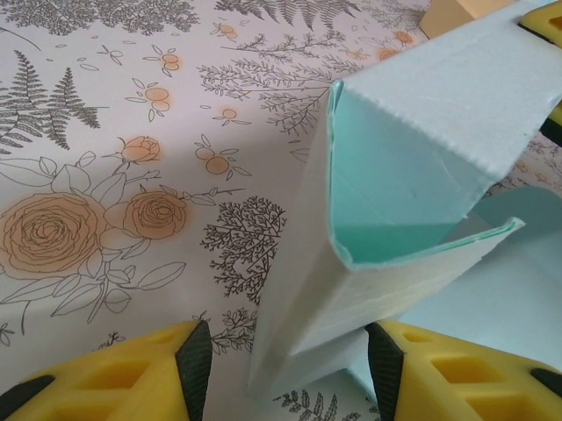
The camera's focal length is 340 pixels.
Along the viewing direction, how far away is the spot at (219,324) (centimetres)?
13.7 centimetres
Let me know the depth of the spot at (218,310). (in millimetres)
140 millimetres
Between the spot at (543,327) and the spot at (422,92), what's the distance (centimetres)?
17.3 centimetres
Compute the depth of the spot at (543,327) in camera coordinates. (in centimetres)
18.0 centimetres
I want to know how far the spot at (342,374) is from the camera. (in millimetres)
139 millimetres
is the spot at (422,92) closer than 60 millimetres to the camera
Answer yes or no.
no
